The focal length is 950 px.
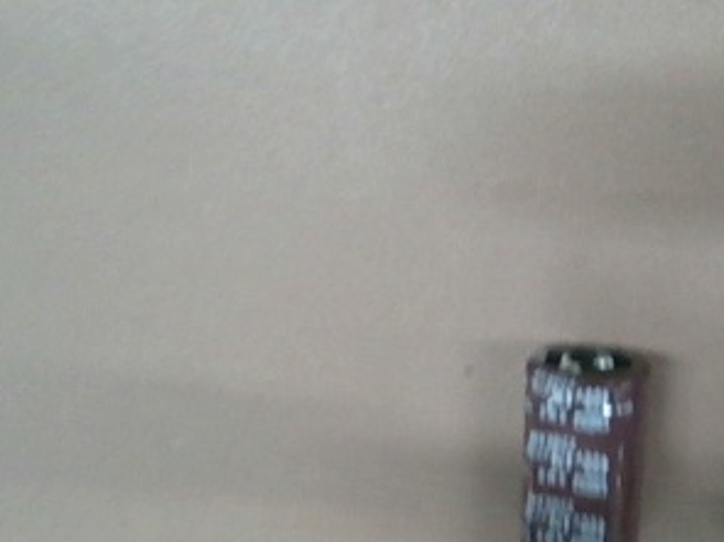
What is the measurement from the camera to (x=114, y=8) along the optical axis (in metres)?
0.26

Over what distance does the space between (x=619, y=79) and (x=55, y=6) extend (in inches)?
5.66

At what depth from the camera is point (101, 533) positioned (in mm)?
291

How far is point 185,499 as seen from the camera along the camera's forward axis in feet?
0.92

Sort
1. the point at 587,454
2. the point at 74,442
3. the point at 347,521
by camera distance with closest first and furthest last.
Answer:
the point at 587,454, the point at 347,521, the point at 74,442

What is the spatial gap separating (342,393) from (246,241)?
0.05m

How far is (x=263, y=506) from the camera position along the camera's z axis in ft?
0.90

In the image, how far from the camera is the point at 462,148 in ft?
0.78

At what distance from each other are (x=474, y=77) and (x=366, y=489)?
114mm

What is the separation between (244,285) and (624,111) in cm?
10.8

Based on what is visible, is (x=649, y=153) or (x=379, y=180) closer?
(x=649, y=153)

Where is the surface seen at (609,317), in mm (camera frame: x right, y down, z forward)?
(62, 12, 233)

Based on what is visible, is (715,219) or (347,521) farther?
(347,521)

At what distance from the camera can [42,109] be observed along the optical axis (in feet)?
0.88

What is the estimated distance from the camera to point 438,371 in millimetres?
249

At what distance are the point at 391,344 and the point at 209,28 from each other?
0.09 m

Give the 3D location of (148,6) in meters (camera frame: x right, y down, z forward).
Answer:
(-0.052, -0.065, 0.253)

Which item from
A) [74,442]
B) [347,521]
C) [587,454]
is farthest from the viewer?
[74,442]

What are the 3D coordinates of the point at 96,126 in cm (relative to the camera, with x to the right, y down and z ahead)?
(-6.8, -3.7, 26.4)

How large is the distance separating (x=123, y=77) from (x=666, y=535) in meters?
0.18

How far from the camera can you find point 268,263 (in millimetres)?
257

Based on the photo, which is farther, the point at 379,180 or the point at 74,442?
the point at 74,442

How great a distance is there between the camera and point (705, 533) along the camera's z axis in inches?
9.30
